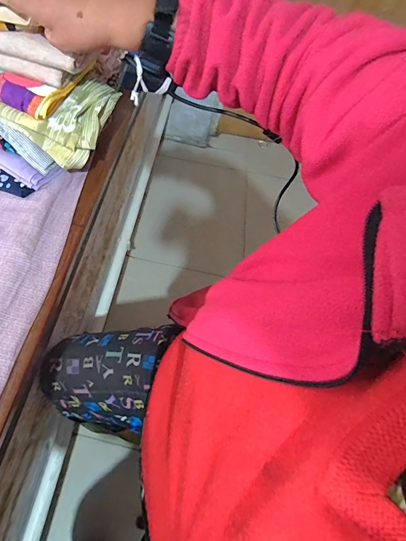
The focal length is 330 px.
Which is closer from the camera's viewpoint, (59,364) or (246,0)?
(246,0)

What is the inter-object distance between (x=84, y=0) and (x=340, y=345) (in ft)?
1.308

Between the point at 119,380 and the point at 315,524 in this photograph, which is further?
the point at 119,380

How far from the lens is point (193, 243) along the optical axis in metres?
1.318

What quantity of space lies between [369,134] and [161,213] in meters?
1.129

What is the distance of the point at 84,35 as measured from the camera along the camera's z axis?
32.1 centimetres

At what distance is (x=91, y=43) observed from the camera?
327 millimetres

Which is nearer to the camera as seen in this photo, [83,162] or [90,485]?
[83,162]

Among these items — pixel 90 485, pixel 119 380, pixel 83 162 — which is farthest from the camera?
pixel 90 485

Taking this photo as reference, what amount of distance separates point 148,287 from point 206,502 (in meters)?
0.954

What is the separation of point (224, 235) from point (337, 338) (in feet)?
3.779

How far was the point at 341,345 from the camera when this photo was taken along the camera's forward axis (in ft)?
0.730

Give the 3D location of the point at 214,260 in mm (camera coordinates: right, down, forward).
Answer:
(21, -53, 1296)

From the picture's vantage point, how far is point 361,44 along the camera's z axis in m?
0.280

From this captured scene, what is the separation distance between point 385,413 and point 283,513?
0.083 metres

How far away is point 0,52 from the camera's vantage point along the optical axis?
354 mm

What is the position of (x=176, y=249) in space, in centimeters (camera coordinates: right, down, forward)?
(-12.3, -9.3, 127.7)

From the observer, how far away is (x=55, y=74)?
1.236 ft

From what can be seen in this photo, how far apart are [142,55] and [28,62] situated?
0.160 m

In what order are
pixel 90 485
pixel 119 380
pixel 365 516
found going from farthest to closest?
1. pixel 90 485
2. pixel 119 380
3. pixel 365 516

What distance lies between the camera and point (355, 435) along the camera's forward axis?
0.688 ft

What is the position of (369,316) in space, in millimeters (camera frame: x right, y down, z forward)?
(77, 19, 185)

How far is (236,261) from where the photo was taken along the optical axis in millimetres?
1331
